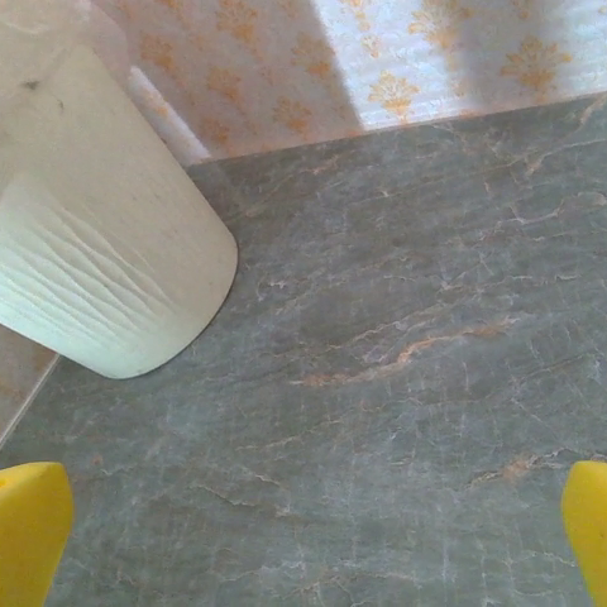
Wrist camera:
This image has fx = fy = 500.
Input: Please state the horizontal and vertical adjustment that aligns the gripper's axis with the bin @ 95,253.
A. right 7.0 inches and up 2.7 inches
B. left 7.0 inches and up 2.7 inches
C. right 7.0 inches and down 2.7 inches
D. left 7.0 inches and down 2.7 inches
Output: D
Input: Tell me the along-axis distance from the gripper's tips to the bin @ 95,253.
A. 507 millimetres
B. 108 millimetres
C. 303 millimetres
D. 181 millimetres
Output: C
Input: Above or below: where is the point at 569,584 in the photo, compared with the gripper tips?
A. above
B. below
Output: B
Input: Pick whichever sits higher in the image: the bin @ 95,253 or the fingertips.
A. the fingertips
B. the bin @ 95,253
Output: B
